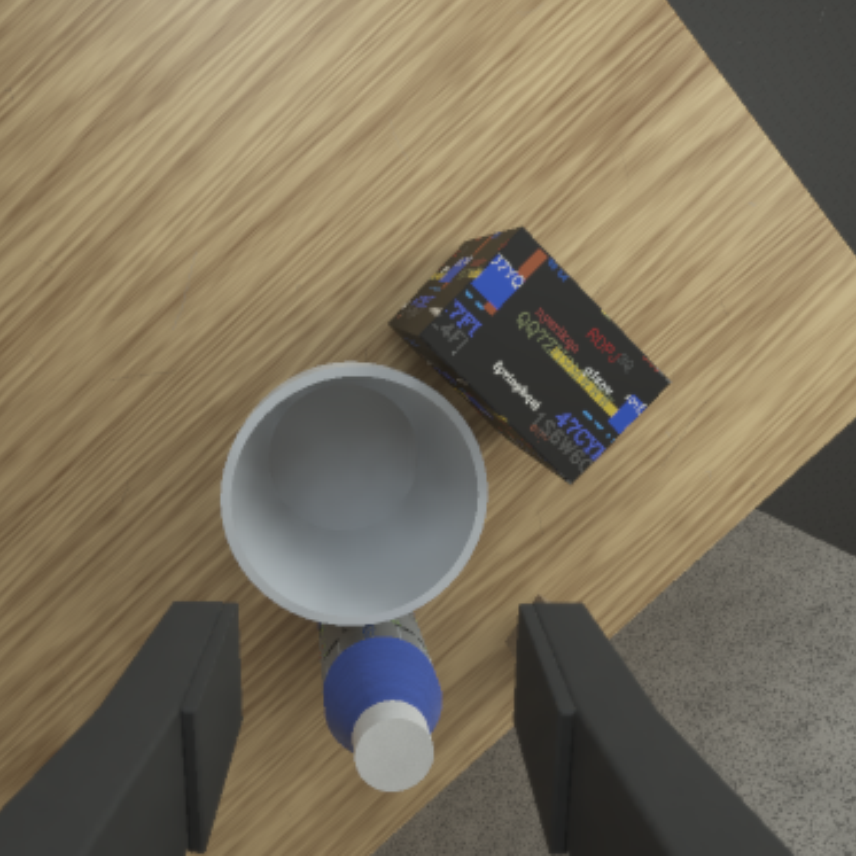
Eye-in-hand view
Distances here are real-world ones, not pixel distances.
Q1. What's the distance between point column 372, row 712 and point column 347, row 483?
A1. 0.126 m

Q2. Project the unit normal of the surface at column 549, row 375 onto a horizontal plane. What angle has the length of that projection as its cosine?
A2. 90 deg

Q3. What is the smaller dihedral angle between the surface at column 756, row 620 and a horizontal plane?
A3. 90 deg

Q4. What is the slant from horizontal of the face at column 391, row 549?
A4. 77 deg

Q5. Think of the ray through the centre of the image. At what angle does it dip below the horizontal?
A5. 76 deg

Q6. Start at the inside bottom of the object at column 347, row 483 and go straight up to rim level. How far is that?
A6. 0.077 m

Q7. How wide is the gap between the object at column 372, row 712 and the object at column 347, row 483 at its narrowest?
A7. 0.010 m

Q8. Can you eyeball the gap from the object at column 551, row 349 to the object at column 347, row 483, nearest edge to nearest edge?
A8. 0.009 m

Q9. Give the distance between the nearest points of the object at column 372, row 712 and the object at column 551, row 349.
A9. 0.096 m

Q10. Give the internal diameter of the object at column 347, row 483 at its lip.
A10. 0.100 m

